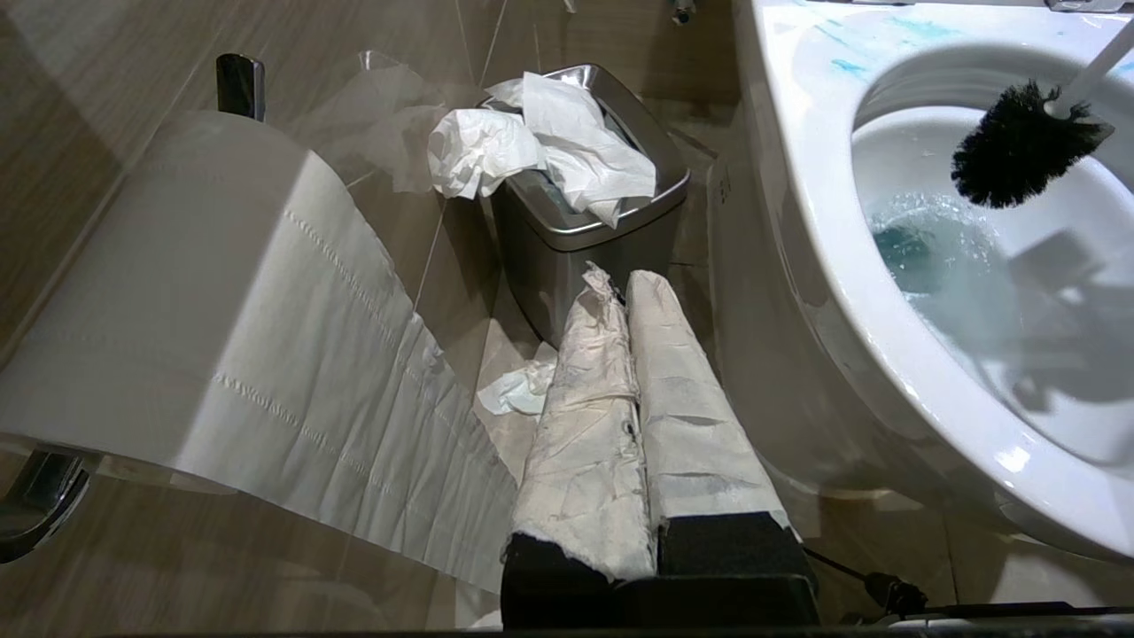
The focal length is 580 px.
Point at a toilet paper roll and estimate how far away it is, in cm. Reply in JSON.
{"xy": [176, 293], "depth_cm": 14.9}
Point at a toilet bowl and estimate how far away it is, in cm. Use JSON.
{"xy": [797, 176], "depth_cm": 43.1}
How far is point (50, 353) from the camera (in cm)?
13.7
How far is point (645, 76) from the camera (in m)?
1.036
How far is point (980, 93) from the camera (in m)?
0.537
